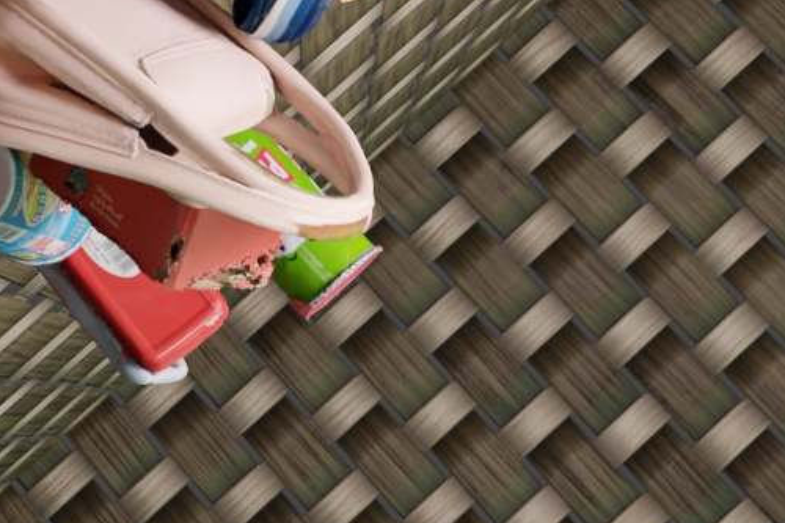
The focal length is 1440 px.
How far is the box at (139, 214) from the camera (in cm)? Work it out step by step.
Opposite edges: (28, 164), (276, 256)
True size ≈ 15.9 cm
Size in the image = √((276 - 28)² + (256 - 164)²) = 265 px
Depth = focal length × true size / size in the image = 1440 × 15.9 / 265 = 86.4 cm
